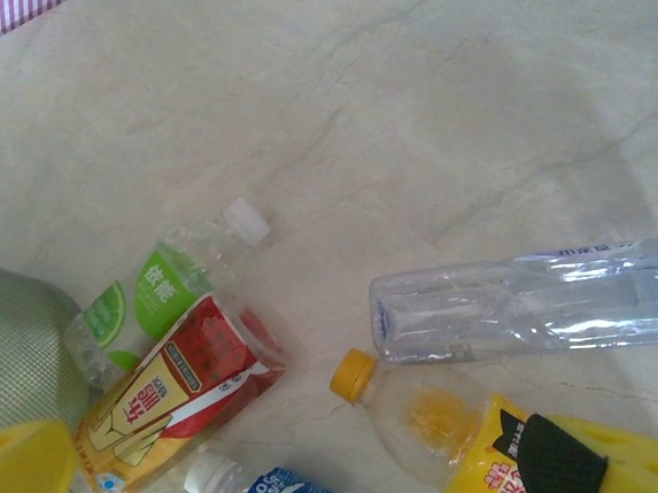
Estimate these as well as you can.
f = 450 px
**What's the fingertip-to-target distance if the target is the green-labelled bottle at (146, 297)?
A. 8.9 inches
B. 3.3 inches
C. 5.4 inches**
A.

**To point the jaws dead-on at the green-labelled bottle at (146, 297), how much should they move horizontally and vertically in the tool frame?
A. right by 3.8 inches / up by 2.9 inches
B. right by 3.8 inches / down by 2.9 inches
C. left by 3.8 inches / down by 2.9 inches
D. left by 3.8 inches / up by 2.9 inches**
C.

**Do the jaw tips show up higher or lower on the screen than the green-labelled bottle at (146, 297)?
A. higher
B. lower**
B.

